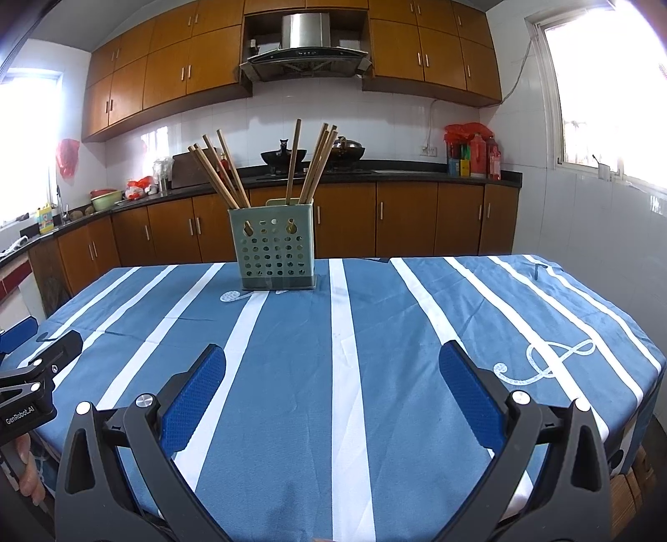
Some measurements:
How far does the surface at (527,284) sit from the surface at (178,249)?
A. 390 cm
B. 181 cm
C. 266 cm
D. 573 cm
B. 181 cm

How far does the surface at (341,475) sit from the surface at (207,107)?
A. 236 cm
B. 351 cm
A. 236 cm

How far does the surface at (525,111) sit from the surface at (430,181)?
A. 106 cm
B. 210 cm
A. 106 cm

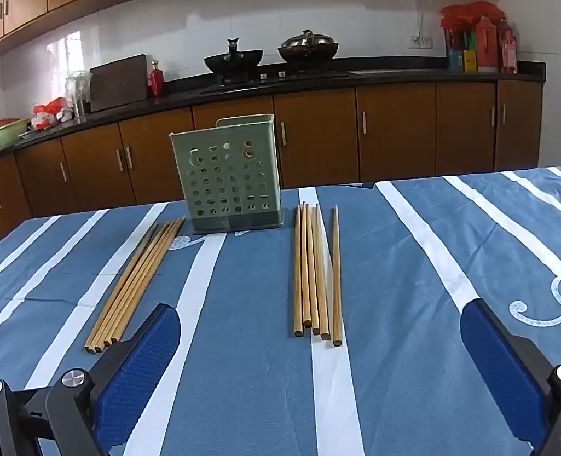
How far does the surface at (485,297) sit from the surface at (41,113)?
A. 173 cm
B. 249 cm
B. 249 cm

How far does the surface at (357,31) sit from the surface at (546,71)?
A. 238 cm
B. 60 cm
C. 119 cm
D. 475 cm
C. 119 cm

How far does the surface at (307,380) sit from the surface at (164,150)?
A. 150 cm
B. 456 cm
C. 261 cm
A. 150 cm

